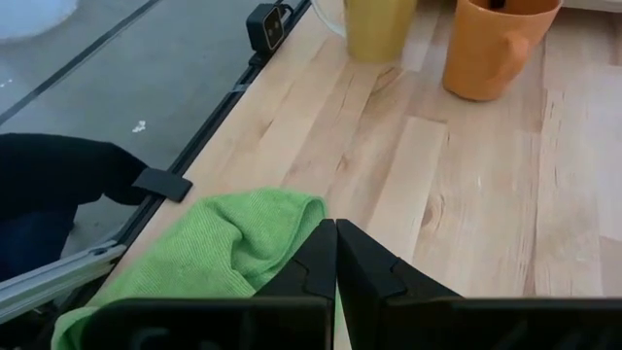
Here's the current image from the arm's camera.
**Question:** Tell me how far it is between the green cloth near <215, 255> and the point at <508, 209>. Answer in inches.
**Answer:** 10.1in

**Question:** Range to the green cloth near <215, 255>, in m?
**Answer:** 0.235m

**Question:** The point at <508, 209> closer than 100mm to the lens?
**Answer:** No

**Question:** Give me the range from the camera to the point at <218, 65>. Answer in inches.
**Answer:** 67.3in

